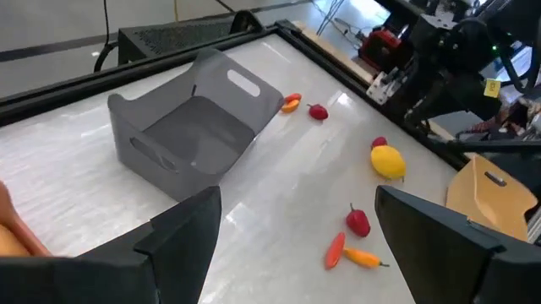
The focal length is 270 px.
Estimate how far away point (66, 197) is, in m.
0.269
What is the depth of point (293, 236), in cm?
35.0
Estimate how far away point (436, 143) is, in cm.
66.1
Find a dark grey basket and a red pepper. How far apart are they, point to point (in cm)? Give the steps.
Dark grey basket: pixel (187, 127), depth ~ 38.7 cm
Red pepper: pixel (356, 219), depth ~ 38.6 cm
Offset in the image plane ~ 27.2 cm
Depth offset = 38.7 - 38.6 = 0.1 cm
Distance = sqrt(offset in the image plane**2 + depth offset**2) = sqrt(27.2**2 + 0.1**2) = 27.2 cm
